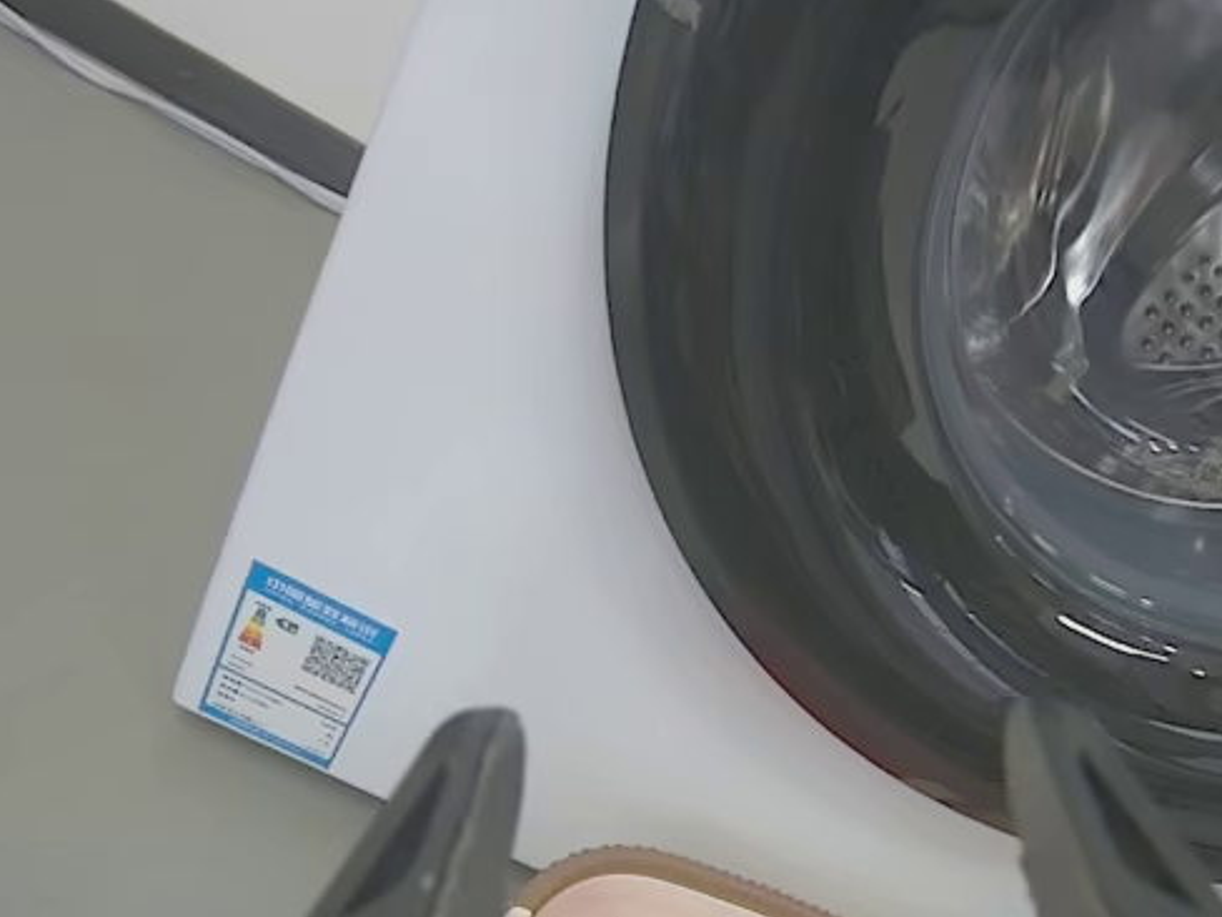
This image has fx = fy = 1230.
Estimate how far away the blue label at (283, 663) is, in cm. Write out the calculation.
Physical size ≈ 7.2 cm
Edges: (223, 635), (365, 703)
Size in pixels = √((365 − 223)² + (703 − 635)²) = 157 px
Depth = focal length × physical size ÷ size in pixels = 1230 × 7.2 ÷ 157 = 56.4 cm
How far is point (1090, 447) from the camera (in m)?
0.48
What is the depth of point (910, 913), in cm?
61.0
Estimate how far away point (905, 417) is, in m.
0.45
